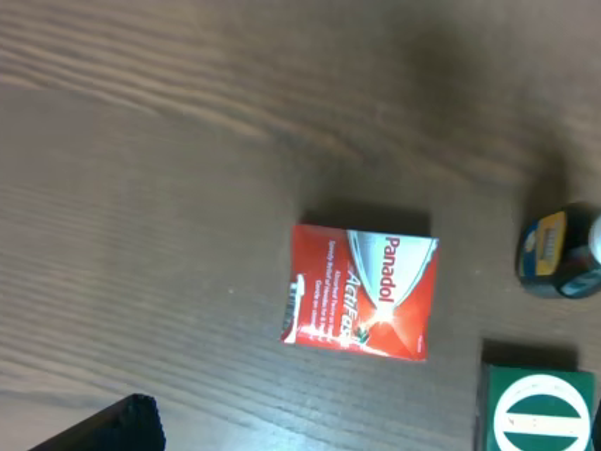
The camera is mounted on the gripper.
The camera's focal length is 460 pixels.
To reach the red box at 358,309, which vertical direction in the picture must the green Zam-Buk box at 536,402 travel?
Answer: up
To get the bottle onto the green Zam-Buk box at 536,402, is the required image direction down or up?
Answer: down
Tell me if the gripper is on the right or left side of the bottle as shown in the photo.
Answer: left
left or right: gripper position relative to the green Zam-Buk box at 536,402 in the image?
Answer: left
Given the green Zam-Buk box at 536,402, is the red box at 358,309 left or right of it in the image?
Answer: left
